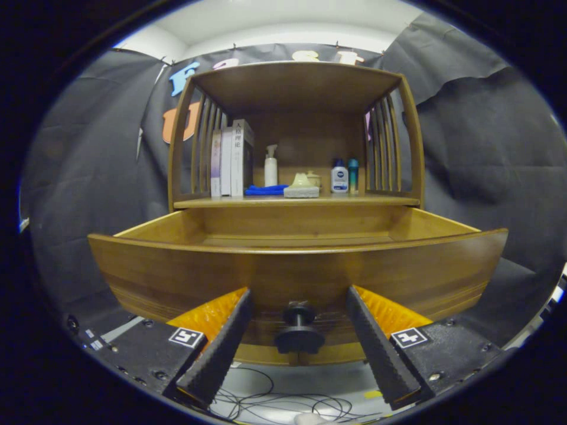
The cabinet at column 298, row 89 lies at roughly 0.450 metres from the camera.
The camera is separated from the wooden drawer at column 298, row 268 by 0.136 metres.
The dark blue label at column 339, row 177 has a depth from the camera of 0.627 metres.
From the look of it, the point at column 358, row 163 is 0.624 metres from the camera.
The cabinet at column 298, row 89 and the pale sponge-like block at column 302, row 188 sit about 0.377 metres from each other.
The camera sees the point at column 204, row 315 at a depth of 0.095 metres.
Of the pale sponge-like block at column 302, row 188 and the white pump bottle at column 271, row 166, the more distant from the viewpoint is the white pump bottle.
